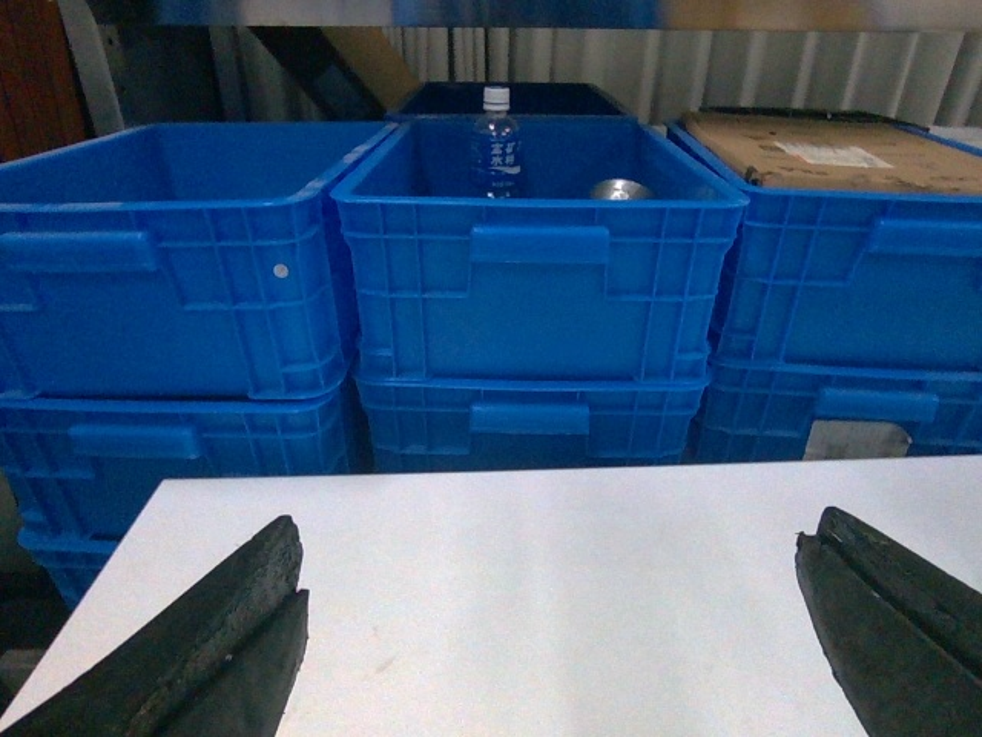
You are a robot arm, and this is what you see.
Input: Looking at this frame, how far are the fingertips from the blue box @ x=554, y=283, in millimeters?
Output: That's about 401 millimeters.
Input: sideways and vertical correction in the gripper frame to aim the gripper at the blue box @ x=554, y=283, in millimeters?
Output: Go 33 millimeters to the right and 110 millimeters down.
